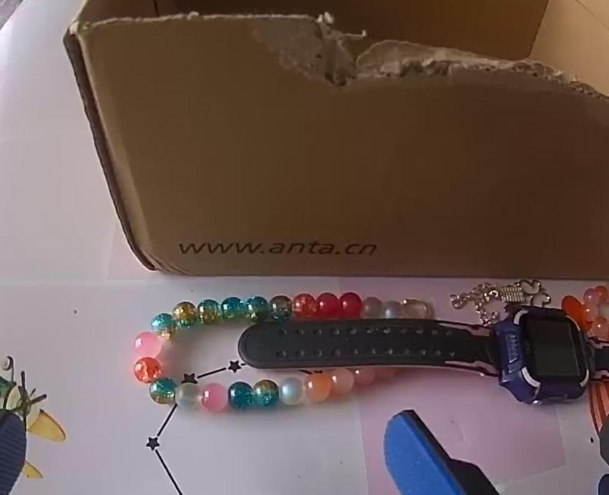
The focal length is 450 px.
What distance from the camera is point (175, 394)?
0.14 meters

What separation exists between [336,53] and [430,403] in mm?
126

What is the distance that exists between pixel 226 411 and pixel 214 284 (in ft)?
0.17

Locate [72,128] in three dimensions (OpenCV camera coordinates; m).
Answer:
(-0.126, -0.071, 0.221)

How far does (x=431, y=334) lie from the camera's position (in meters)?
0.16

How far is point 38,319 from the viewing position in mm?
153

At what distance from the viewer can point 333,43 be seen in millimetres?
100

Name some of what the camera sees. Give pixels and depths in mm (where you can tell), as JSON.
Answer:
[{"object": "small metal chain charm", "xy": [501, 293]}, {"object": "multicoloured bead necklace", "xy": [221, 395]}, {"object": "black-strapped purple watch", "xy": [539, 353], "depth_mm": 163}, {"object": "torn cardboard box", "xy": [380, 169], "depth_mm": 137}]

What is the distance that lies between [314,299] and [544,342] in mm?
101

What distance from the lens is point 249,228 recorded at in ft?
0.51

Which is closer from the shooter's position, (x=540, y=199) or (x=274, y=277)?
(x=540, y=199)

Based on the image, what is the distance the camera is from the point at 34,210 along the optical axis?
7.26 inches

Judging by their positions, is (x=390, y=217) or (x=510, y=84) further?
(x=390, y=217)

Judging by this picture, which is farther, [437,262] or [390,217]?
[437,262]

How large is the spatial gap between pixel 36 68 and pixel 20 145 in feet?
0.30

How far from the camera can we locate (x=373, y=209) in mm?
153

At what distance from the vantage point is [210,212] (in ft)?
0.48

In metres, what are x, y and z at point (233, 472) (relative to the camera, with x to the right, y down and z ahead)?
(-0.021, 0.075, 0.135)
